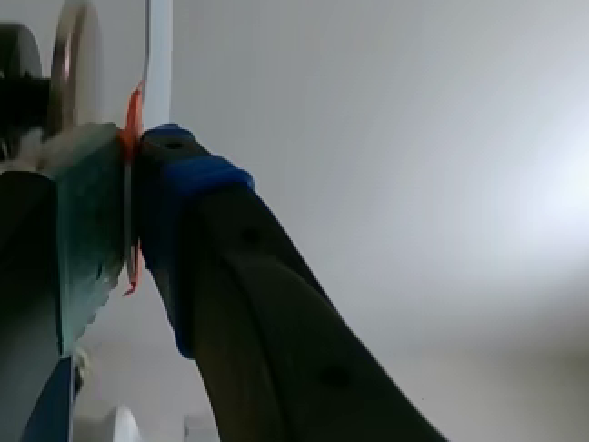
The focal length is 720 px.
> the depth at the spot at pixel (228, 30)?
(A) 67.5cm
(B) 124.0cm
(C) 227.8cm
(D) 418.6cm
B
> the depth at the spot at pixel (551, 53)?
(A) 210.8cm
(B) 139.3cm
B
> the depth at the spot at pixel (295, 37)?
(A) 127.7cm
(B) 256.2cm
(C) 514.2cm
A
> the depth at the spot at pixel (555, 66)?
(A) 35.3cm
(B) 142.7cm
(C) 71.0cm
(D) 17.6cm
B
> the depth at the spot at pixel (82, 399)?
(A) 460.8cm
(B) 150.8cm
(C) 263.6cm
C
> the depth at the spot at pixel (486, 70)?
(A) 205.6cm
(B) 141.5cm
B
